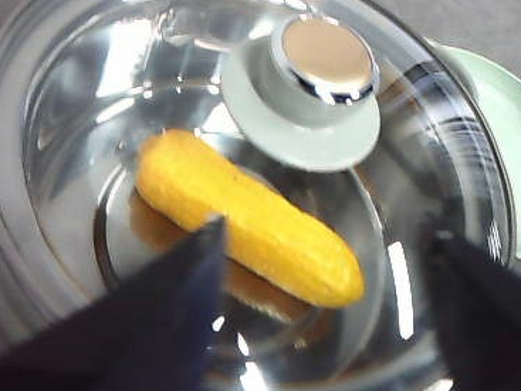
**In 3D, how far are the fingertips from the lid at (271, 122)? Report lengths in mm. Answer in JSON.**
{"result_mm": 123}

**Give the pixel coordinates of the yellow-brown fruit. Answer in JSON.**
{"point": null}

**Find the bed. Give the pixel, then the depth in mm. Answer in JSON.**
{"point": null, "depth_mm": null}

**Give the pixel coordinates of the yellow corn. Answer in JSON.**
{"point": [247, 216]}

